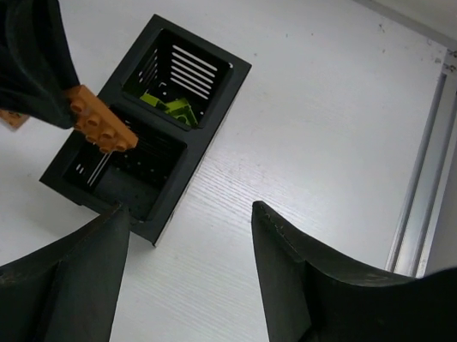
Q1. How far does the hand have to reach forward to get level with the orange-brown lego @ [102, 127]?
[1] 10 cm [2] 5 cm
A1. 1

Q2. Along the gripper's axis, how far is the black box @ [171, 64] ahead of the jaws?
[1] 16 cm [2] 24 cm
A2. 2

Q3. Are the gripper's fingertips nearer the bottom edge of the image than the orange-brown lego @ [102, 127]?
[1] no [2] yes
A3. 2

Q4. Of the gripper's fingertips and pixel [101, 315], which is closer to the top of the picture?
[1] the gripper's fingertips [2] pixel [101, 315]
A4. 1

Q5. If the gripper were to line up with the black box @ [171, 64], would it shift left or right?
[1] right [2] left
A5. 2

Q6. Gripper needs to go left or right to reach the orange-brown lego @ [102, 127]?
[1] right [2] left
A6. 2

